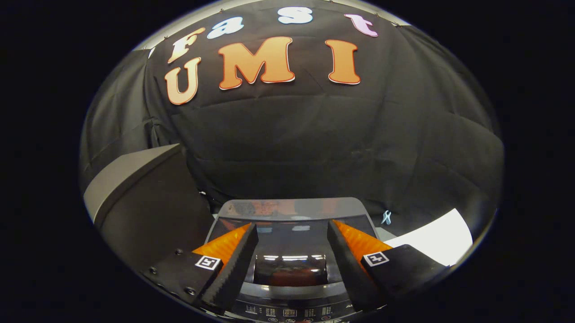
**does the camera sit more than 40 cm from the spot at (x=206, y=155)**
Yes.

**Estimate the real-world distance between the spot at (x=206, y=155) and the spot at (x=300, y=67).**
79.2 cm.

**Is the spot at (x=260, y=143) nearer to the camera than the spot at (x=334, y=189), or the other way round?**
The spot at (x=260, y=143).

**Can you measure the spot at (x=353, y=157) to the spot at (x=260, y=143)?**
52.3 cm.

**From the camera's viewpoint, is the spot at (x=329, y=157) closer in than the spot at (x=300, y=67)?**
No.

